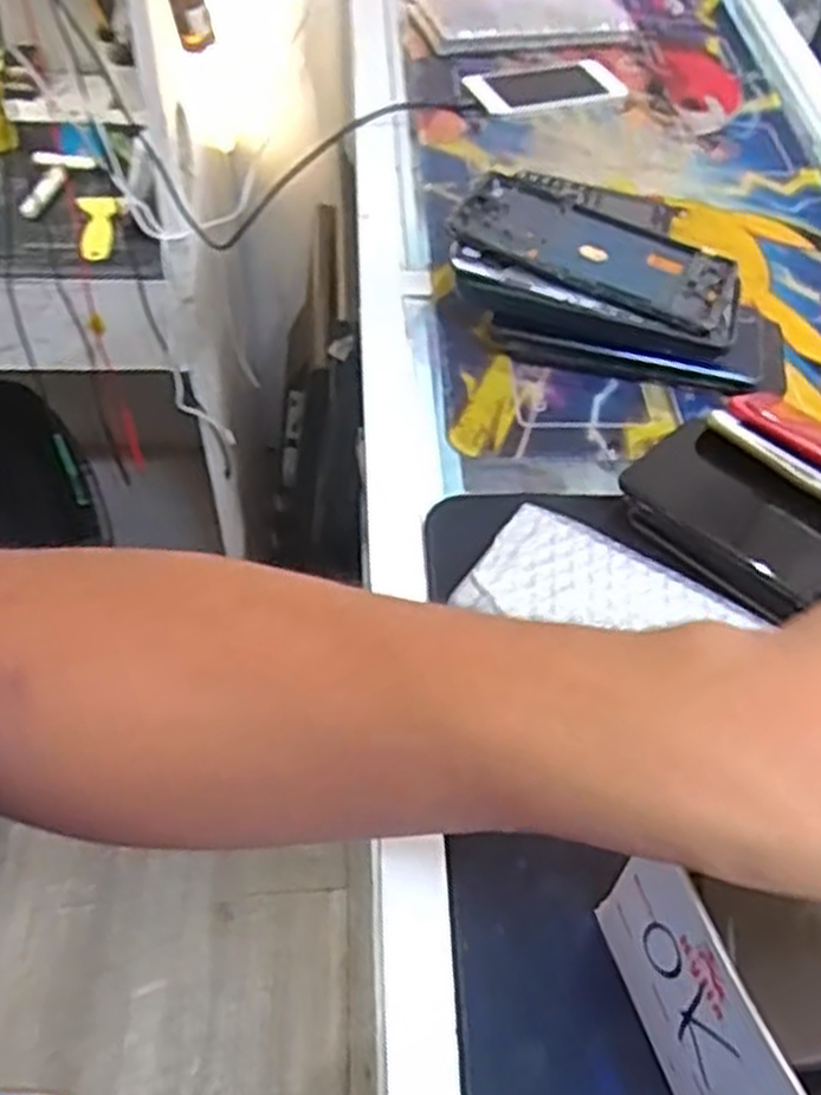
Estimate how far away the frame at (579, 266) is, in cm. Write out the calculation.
Opposite edges: (459, 203), (734, 321)
True span ≈ 16.9 cm
Apparent span = sqrt((734 - 459)^2 + (321 - 203)^2) = 299 px
Focal length ≈ 940 px
Distance = focal length * true span / apparent span = 940 * 16.9 / 299 = 53.1 cm
